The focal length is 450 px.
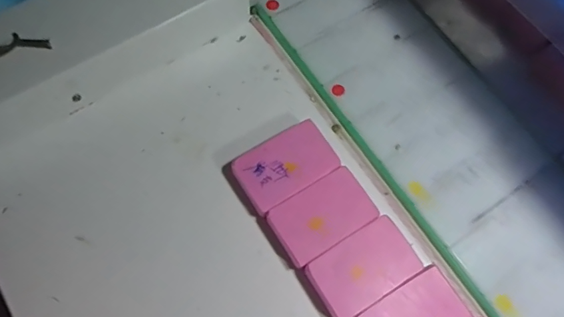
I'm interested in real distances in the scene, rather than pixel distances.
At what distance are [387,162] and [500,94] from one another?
116 millimetres

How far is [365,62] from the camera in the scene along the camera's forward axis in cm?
36.8

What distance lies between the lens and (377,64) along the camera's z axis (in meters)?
0.369

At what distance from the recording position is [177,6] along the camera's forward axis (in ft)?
1.103

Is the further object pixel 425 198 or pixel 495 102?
pixel 495 102

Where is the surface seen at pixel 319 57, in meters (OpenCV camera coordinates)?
(0.031, -0.082, 0.369)

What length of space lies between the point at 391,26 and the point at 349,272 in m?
0.210

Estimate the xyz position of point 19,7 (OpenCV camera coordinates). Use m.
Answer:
(-0.190, -0.109, 0.331)

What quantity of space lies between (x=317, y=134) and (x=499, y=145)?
14.1 cm

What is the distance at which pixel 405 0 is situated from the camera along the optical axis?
399 millimetres

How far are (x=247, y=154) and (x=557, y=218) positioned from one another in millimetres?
230

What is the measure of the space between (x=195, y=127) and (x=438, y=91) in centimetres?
19.4

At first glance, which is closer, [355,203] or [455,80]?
[355,203]

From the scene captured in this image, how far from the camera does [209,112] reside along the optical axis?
1.152 feet

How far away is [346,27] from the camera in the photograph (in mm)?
382

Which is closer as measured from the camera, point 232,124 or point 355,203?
point 355,203

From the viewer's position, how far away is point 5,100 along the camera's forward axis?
299mm

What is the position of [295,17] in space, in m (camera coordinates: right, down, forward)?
(0.011, -0.118, 0.384)

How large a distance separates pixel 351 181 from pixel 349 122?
0.054 meters

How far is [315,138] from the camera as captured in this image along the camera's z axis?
332 mm

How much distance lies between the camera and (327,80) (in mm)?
361
